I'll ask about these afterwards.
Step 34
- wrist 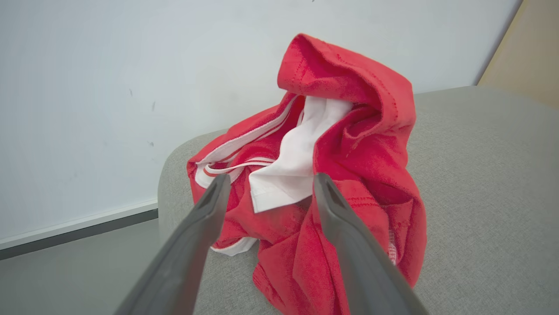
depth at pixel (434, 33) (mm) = 567
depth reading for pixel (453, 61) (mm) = 659
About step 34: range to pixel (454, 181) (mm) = 259
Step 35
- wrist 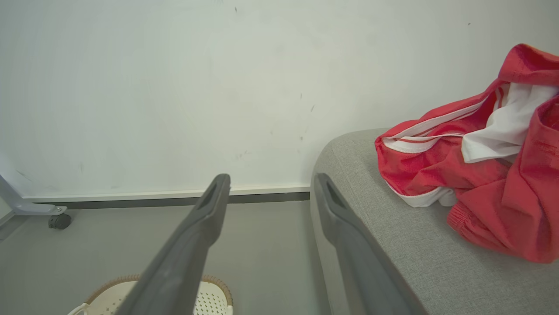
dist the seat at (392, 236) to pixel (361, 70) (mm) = 447
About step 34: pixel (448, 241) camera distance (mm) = 202
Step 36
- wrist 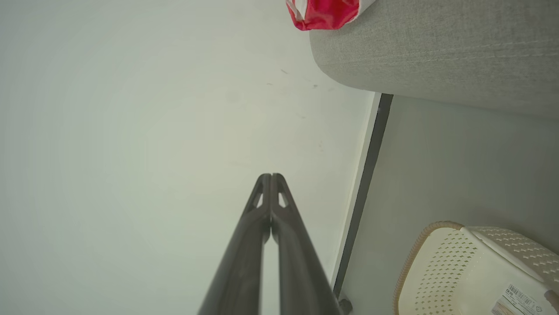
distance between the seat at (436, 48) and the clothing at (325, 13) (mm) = 122
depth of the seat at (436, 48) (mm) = 160
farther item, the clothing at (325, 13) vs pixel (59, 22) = pixel (59, 22)
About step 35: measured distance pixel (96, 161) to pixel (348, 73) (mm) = 837
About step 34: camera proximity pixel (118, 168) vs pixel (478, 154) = pixel (478, 154)
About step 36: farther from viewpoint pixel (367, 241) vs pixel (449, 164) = pixel (367, 241)
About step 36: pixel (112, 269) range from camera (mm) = 767
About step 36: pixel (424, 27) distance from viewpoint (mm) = 159
